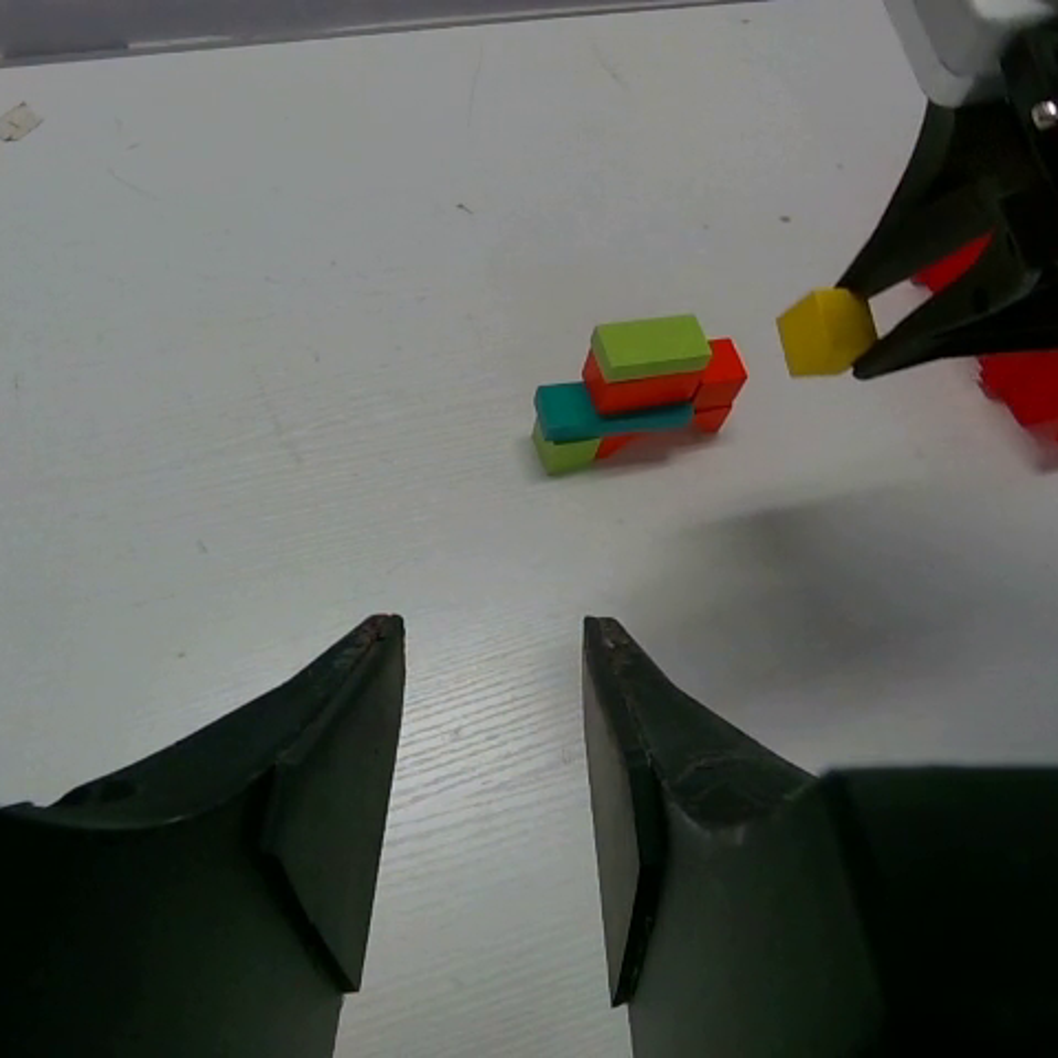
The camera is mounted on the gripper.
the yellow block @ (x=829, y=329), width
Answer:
3.2 cm
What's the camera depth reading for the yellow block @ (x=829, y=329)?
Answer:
32.0 cm
